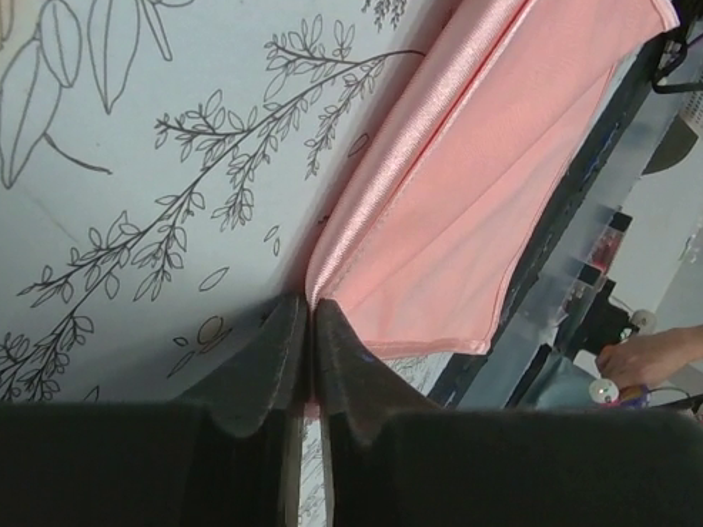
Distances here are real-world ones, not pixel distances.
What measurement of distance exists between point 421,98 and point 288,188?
4.5 cm

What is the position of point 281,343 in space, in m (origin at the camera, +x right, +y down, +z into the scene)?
(-0.013, 0.015, 0.107)

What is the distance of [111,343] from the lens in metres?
0.101

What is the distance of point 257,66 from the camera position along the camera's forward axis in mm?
99

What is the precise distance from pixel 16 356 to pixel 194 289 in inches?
1.45

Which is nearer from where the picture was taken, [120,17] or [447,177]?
[120,17]

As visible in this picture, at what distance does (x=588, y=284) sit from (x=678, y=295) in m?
1.998

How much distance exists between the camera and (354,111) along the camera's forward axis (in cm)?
13.3

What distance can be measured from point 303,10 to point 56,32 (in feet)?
0.159

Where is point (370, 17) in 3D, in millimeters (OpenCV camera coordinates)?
(4, -54, 120)

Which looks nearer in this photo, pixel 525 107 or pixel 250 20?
pixel 250 20

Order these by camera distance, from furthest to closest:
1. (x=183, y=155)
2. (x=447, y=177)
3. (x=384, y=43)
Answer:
(x=447, y=177)
(x=384, y=43)
(x=183, y=155)

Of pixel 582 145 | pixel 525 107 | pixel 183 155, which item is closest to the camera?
pixel 183 155

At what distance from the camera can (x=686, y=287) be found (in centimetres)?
257.4

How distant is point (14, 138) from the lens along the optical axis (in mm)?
69

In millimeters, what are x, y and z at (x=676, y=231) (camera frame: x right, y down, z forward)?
(1362, -137, 2418)

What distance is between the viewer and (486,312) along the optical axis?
316 millimetres

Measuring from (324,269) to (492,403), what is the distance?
601mm

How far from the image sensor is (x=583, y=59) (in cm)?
26.3

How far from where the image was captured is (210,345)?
0.419 feet

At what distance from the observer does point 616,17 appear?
27.2 cm

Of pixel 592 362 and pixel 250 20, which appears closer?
pixel 250 20

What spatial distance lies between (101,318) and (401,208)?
99mm
